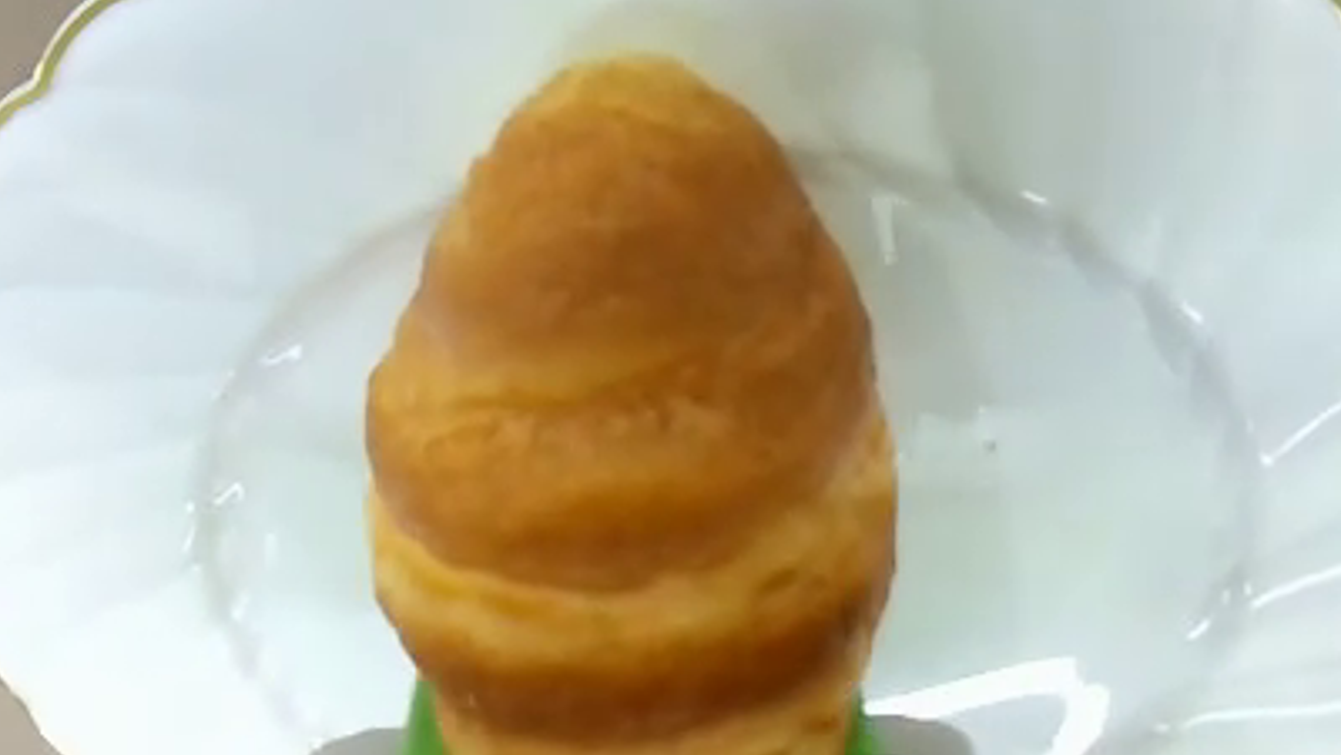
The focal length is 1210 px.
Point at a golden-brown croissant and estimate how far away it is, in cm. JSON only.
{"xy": [631, 474], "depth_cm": 9.3}
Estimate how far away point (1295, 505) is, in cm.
13.1
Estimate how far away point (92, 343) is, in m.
0.134
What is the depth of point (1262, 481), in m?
0.130
